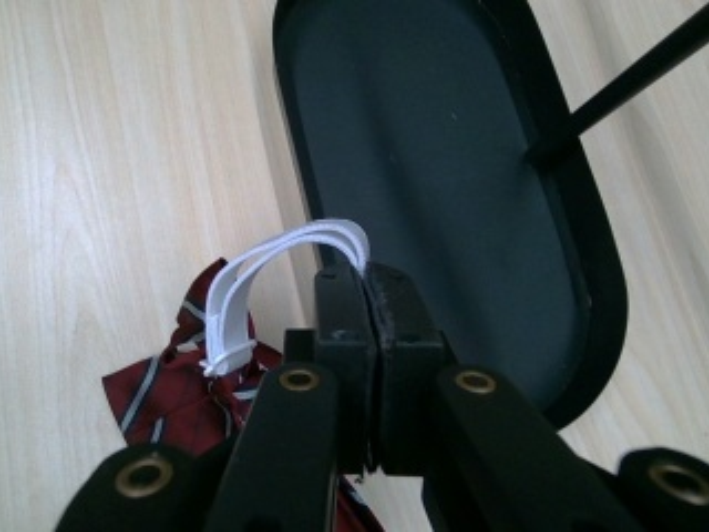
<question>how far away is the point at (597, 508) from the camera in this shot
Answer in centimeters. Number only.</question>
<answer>5</answer>
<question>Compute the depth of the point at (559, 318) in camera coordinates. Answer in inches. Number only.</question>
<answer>11</answer>
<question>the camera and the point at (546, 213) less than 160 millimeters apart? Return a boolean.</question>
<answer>False</answer>
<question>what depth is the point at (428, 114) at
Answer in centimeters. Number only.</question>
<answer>30</answer>
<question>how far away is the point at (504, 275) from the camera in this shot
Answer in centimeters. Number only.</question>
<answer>28</answer>
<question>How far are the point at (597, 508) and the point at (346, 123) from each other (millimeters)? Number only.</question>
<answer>261</answer>
